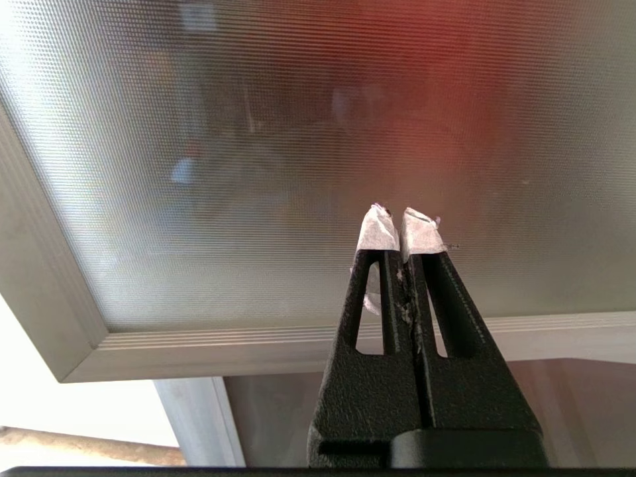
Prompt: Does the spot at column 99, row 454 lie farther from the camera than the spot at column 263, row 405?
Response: yes

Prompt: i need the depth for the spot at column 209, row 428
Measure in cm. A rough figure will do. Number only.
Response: 45

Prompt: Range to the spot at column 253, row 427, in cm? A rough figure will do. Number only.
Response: 44

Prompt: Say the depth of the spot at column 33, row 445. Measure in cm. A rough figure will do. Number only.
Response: 104

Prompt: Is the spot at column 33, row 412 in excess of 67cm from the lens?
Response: yes

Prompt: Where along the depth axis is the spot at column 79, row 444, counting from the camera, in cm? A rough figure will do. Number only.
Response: 103

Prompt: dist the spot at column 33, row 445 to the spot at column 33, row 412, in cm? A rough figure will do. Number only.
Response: 11

